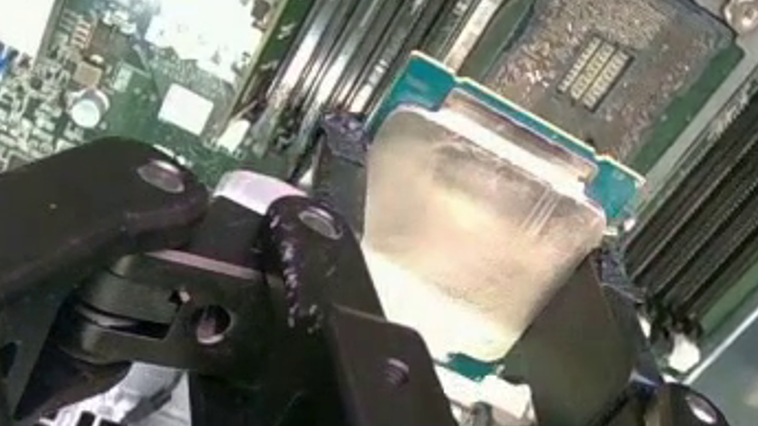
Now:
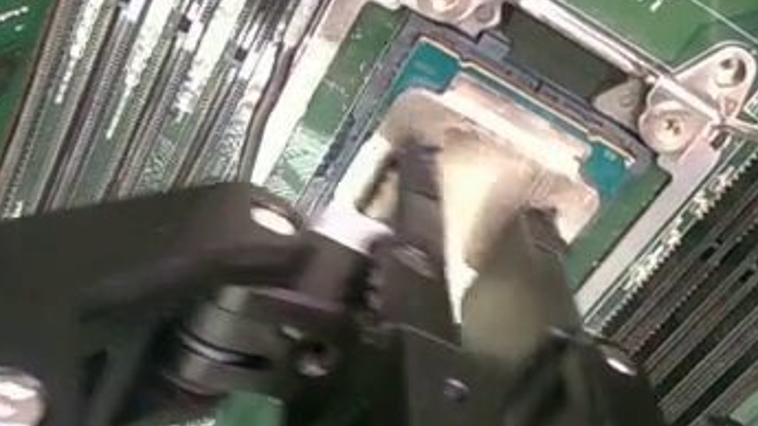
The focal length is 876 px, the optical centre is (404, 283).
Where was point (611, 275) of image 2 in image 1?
[699, 128]
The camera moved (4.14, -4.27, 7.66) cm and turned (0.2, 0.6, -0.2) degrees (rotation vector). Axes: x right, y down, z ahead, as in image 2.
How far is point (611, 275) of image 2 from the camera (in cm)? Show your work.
In image 1: (699, 128)
Lens distortion: small
With the camera's turn undone = (699, 128) rotated by (-0.2, -0.6, 0.2) degrees = (689, 133)
Parallax in y = 133 − 275 = -142 px
Pixels from centre = 133 − 283 = -150 px
Depth = (focal length × move down − pixels from centre × move ahead) ÷ parallax = (876 × (-4.27) − (-150) × 7.66) ÷ (-142) = (-3740.52 − (-1149)) ÷ (-142) = -2591.52 ÷ (-142) = 18.3 cm
